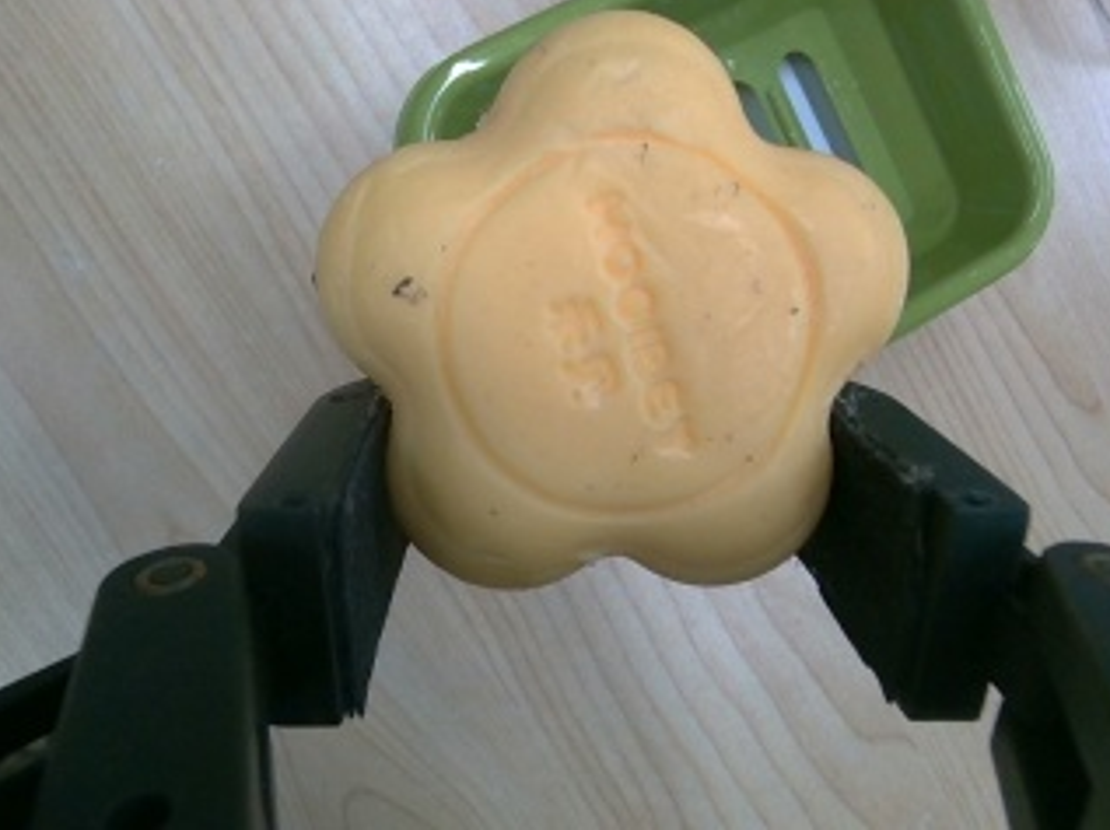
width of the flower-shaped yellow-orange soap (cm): 5.2
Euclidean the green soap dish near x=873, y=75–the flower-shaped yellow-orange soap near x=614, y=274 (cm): 14.6
